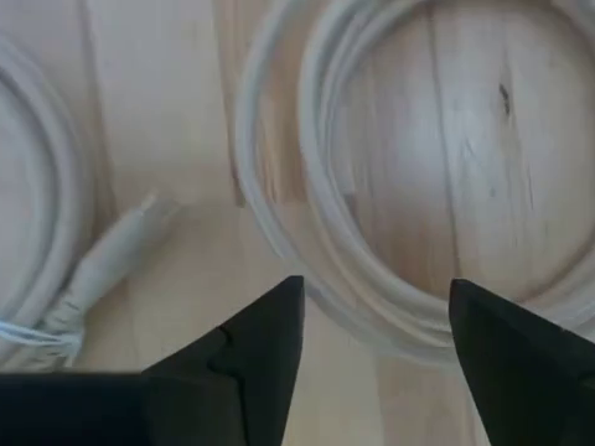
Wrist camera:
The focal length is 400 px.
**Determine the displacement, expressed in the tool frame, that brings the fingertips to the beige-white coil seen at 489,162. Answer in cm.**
Move 4.4 cm right, 2.5 cm up and 5.1 cm forward.

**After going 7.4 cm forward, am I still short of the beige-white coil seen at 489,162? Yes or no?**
no

